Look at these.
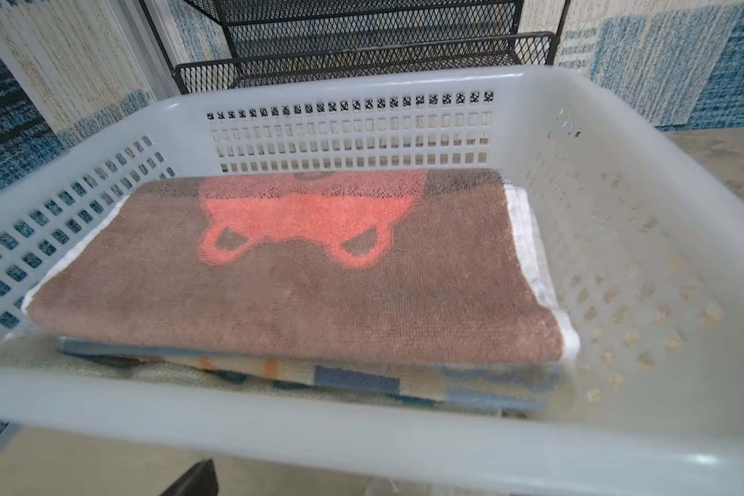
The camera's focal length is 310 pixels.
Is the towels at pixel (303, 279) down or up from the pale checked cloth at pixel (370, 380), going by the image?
up
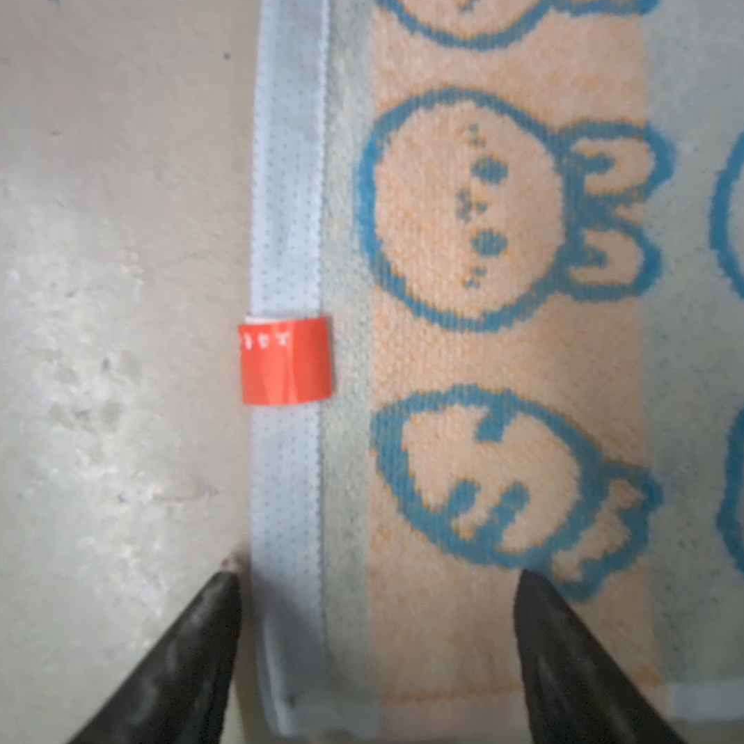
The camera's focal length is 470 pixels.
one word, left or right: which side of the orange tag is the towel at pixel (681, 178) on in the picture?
right
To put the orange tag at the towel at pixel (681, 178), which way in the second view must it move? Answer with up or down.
up
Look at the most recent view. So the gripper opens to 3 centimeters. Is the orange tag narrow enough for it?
yep
